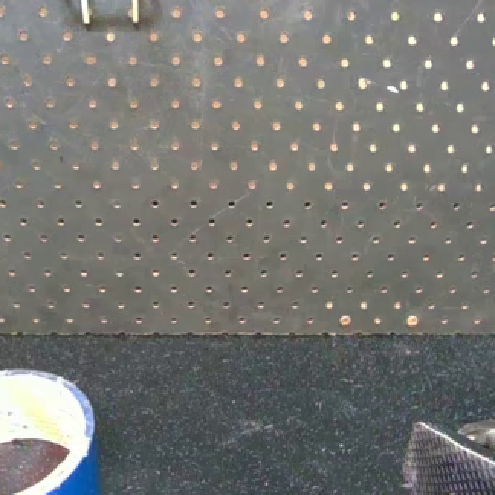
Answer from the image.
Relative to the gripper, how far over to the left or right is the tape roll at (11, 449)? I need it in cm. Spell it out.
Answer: left by ten centimetres
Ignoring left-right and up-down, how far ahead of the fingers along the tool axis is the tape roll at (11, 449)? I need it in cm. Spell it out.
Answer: thirteen centimetres
